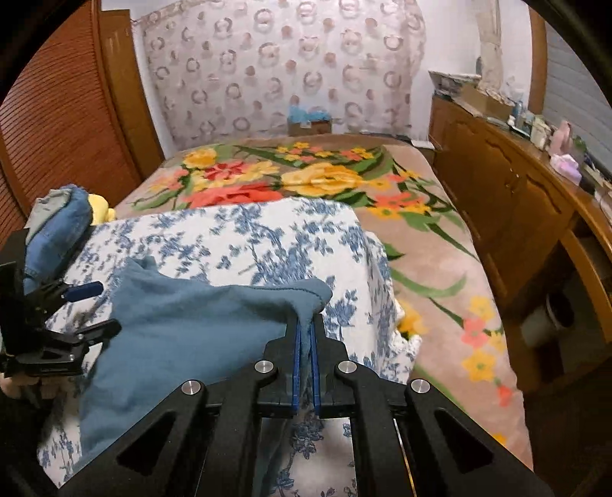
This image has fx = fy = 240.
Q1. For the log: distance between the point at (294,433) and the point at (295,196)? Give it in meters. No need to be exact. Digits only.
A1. 0.75

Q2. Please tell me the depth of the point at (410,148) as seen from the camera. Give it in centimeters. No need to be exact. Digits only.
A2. 111

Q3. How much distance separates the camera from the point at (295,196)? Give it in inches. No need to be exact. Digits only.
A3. 31

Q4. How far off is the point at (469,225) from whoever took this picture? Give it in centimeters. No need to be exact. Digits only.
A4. 124

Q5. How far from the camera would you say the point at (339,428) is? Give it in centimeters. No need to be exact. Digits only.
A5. 14

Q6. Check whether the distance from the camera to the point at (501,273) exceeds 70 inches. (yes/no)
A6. No

